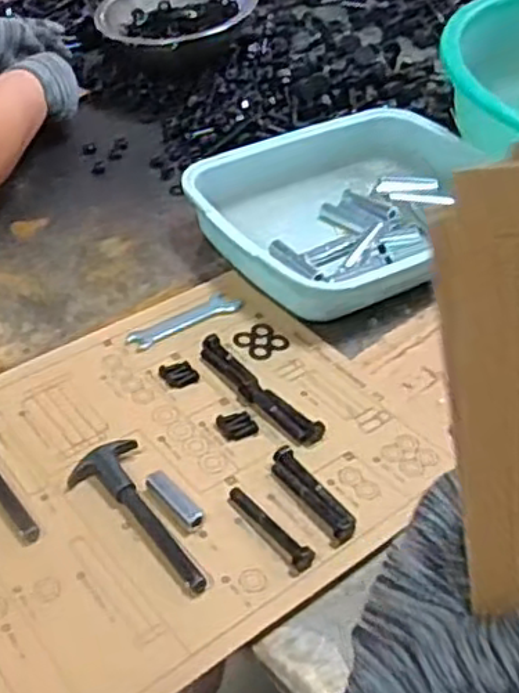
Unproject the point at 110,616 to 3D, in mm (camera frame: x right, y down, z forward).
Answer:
(-94, 168, 505)

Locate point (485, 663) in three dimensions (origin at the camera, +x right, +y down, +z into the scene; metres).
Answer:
(0.069, 0.099, 0.265)

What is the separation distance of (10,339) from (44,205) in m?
0.23

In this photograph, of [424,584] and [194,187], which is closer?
[424,584]

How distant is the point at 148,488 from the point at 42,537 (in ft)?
0.26

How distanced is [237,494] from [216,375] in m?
0.13

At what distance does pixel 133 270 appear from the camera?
78.7 cm

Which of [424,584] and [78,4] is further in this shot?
[78,4]

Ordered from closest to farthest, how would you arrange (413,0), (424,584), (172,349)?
(424,584)
(172,349)
(413,0)

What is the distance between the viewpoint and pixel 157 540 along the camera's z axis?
547 mm

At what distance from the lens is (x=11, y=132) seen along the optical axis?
80.5 cm

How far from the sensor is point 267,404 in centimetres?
64.3

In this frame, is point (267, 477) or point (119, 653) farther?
point (267, 477)

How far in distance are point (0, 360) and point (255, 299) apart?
0.775ft

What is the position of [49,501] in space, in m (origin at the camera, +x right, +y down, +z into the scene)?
(-0.149, 0.109, 0.565)

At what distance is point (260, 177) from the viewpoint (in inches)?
33.24

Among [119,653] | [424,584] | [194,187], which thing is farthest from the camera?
[194,187]

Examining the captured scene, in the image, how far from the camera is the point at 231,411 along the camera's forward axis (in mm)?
642

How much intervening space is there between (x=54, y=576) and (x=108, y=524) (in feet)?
0.17

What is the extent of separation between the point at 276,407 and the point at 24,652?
260 mm

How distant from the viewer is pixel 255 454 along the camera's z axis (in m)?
0.61

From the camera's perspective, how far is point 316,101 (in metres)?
1.06

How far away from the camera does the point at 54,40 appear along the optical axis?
110.3cm
